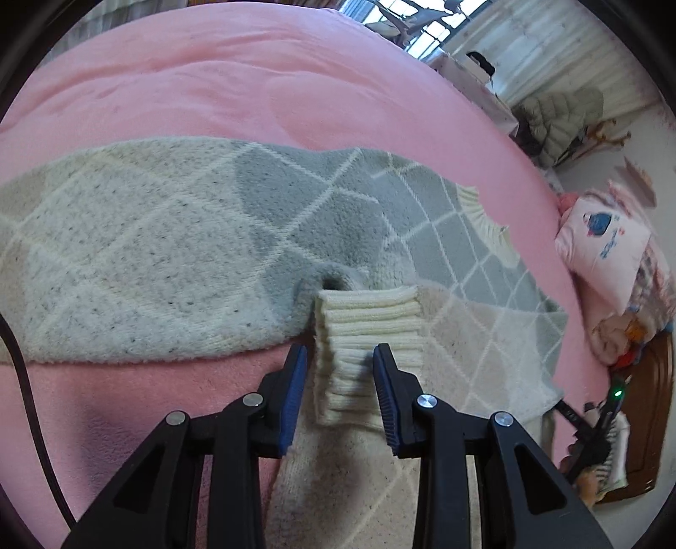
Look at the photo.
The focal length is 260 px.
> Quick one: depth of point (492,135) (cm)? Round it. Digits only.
73
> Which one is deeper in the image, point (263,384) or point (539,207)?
point (539,207)
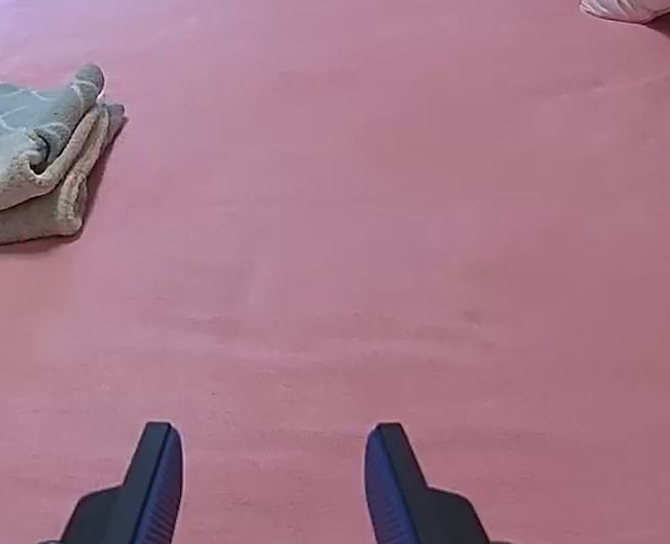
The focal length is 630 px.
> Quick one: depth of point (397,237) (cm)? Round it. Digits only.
51
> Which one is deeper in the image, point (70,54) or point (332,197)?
point (70,54)
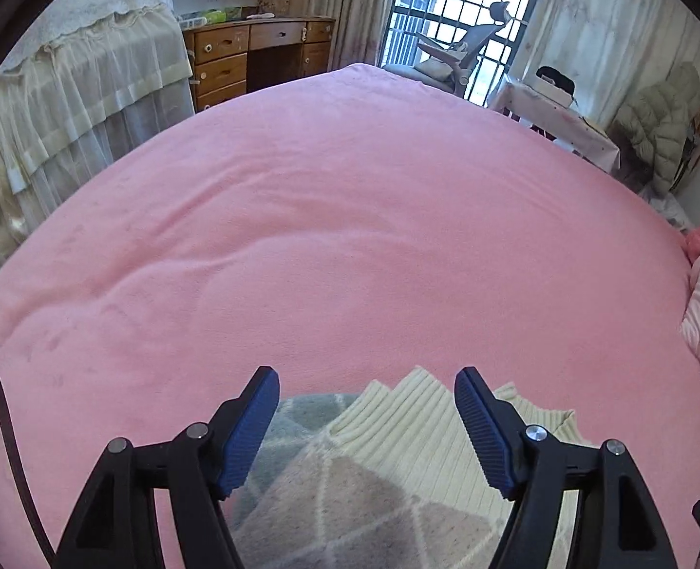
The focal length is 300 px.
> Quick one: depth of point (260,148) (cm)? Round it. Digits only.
43
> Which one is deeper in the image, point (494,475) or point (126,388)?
point (126,388)
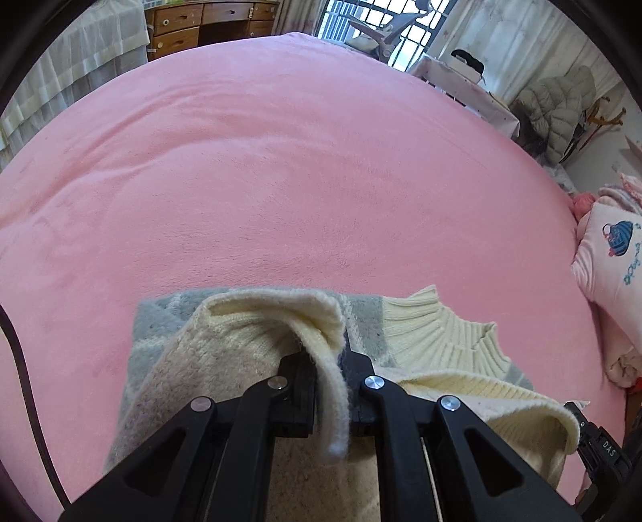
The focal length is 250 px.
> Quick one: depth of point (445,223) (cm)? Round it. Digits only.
27
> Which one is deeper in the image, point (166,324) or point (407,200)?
point (407,200)
